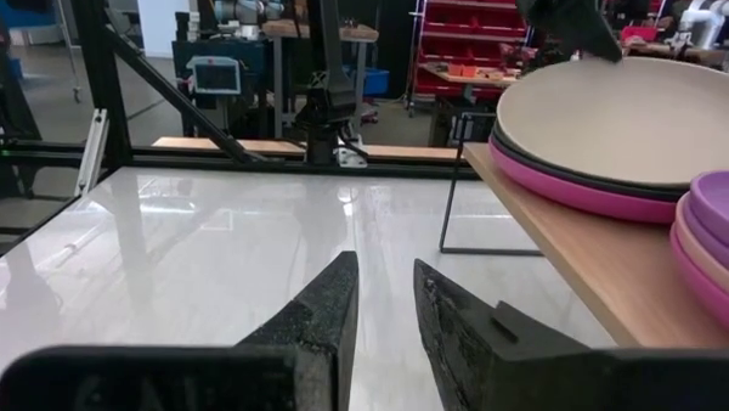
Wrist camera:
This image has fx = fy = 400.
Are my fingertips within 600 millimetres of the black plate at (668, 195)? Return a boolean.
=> True
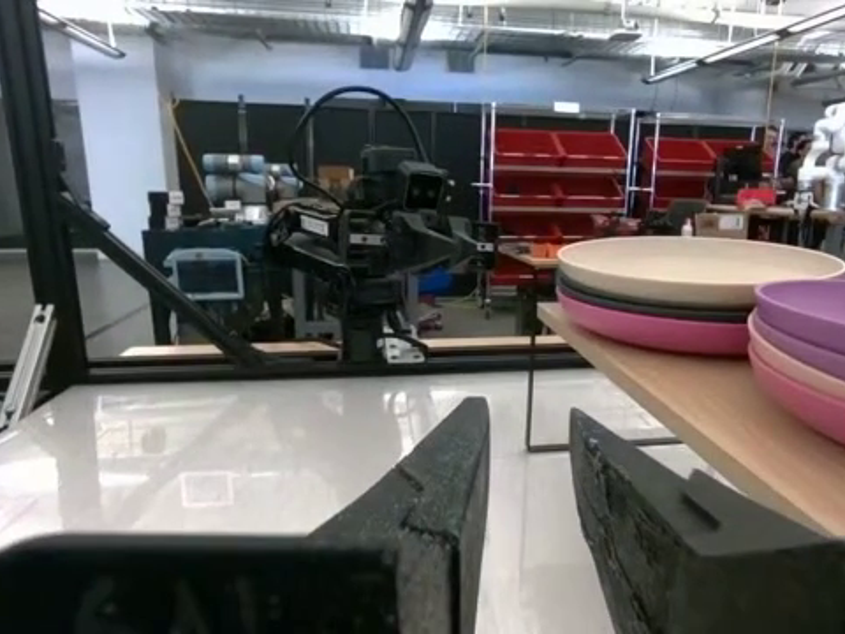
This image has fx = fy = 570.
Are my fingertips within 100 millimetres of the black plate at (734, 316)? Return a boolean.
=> False
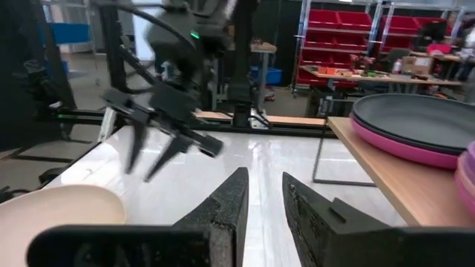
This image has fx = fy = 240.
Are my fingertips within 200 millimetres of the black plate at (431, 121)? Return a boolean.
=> False
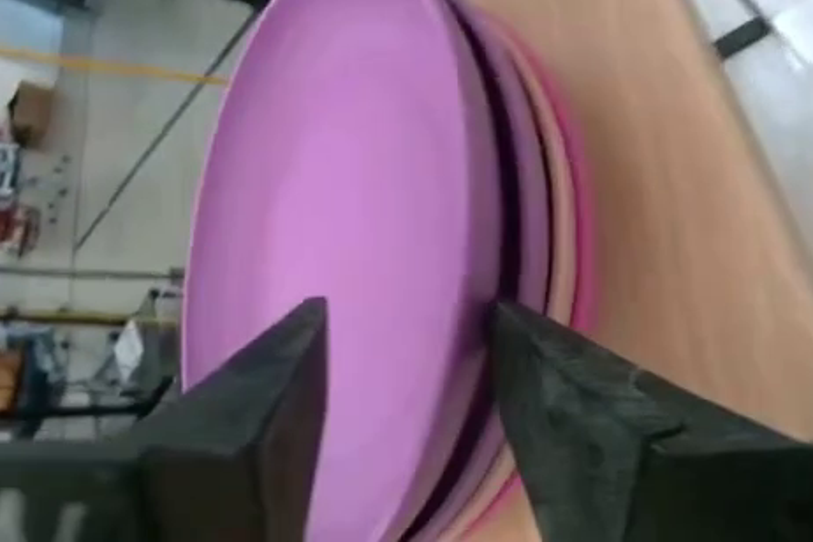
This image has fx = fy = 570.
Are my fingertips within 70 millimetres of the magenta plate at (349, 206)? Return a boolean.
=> False
